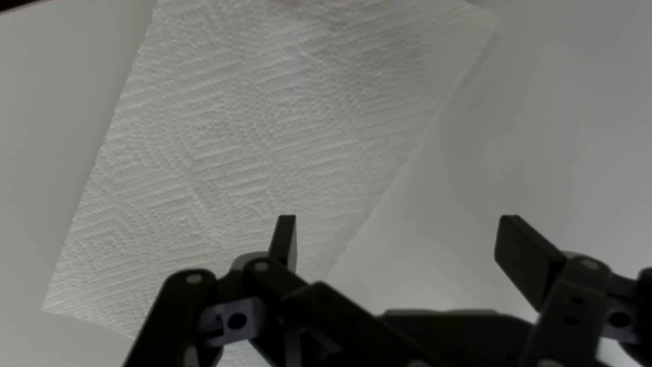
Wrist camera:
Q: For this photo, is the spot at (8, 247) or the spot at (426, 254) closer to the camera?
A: the spot at (426, 254)
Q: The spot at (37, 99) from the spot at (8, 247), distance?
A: roughly 10.9 centimetres
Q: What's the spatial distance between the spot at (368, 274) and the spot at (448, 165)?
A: roughly 8.1 centimetres
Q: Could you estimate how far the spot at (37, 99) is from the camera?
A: roughly 22.1 centimetres
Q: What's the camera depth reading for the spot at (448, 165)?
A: roughly 20.2 centimetres
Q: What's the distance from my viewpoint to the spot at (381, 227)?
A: roughly 21.7 centimetres
